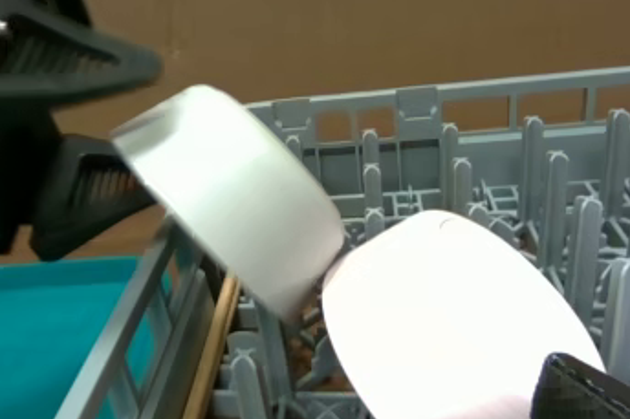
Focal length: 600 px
How far is the grey dish rack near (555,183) from where the picture was taken? The depth is 36.8 cm.
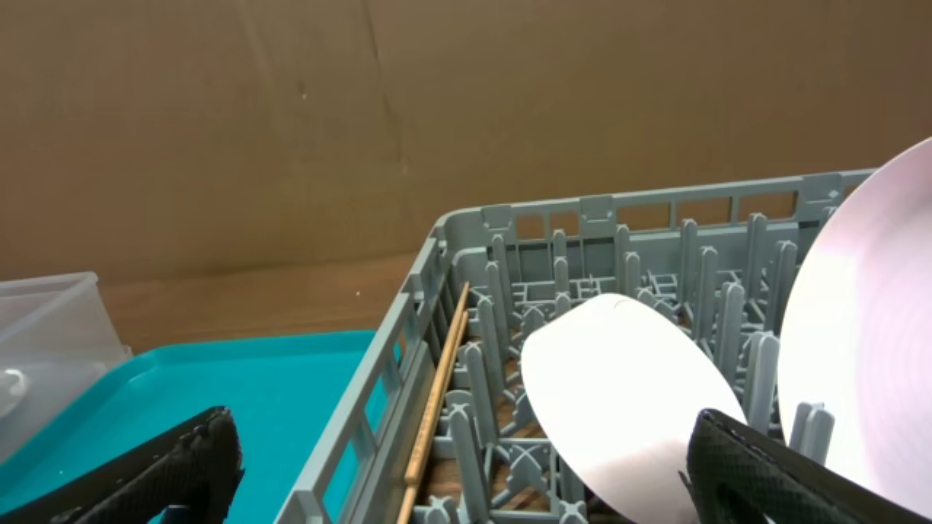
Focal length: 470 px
How far is the grey dish rack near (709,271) from where the picture was taken? The depth is 35.5 cm.
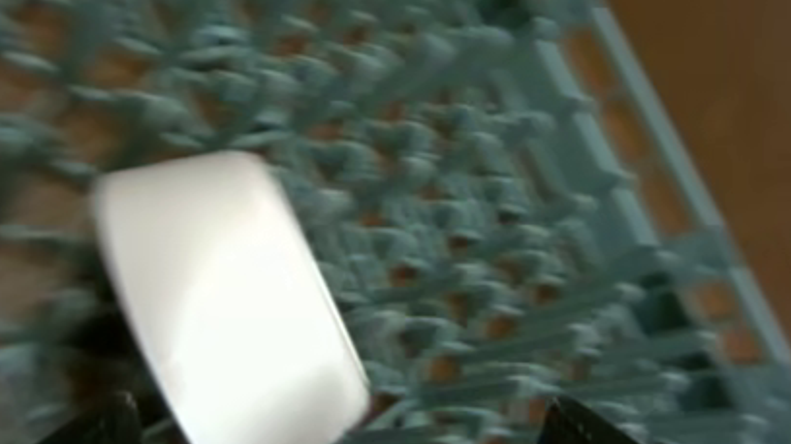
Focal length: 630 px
How far is the grey dish rack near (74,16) from where the picture was taken? The depth is 29.4 cm.
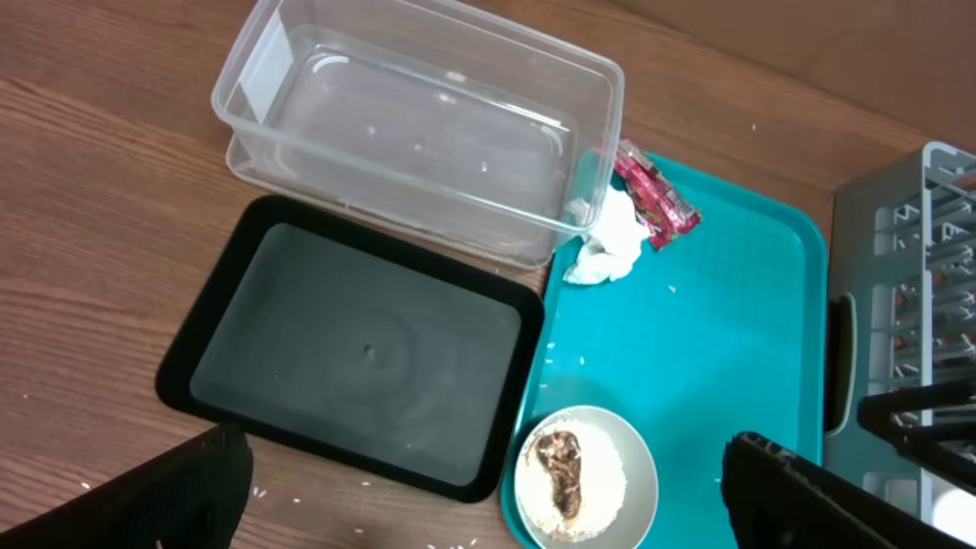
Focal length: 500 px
How far is the white tissue from where the picture was taken? The depth is 47.6 cm.
